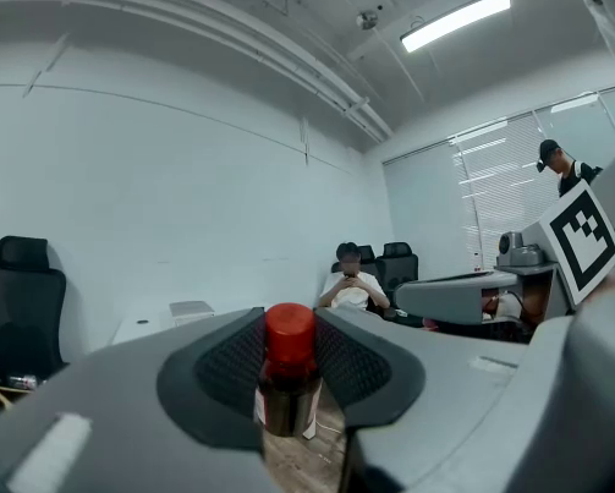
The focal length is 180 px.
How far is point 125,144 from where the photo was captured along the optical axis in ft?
2.217

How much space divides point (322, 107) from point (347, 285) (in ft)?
7.672

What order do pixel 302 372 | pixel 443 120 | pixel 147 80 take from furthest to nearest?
pixel 443 120 > pixel 147 80 > pixel 302 372

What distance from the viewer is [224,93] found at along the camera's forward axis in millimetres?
1150

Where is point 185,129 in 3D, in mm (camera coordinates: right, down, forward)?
(-835, -792, 943)

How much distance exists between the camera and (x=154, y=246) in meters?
0.842

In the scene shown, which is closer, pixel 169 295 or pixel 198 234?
pixel 169 295

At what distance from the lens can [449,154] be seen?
72.72 inches

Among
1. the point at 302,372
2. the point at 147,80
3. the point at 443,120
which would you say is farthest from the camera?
the point at 443,120

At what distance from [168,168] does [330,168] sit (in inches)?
67.14

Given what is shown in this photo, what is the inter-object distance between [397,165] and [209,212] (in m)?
2.504

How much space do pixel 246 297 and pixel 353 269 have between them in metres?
0.850

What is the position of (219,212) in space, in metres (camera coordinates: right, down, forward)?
(-0.587, -0.221, 1.129)

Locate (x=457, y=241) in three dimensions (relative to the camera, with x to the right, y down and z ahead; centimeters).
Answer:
(178.9, -0.8, 190.8)

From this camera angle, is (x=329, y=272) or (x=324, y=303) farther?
(x=329, y=272)

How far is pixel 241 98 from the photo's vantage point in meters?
1.268

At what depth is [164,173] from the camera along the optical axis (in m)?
0.870

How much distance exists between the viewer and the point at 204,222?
1.058 metres

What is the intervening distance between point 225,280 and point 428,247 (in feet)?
7.594

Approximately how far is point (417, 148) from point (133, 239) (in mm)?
3075

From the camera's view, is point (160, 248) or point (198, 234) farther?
point (198, 234)

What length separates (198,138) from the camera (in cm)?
101.8

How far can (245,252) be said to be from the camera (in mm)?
1250
